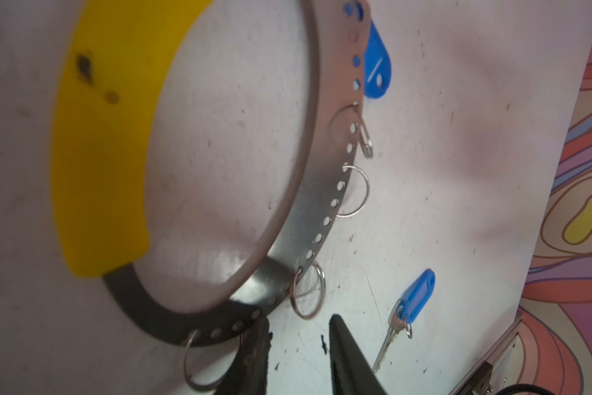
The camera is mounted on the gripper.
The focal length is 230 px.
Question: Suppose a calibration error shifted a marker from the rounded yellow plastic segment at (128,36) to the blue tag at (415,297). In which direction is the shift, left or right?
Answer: right

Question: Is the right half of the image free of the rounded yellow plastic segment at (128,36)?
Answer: yes

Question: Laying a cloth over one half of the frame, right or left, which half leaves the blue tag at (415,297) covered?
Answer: right

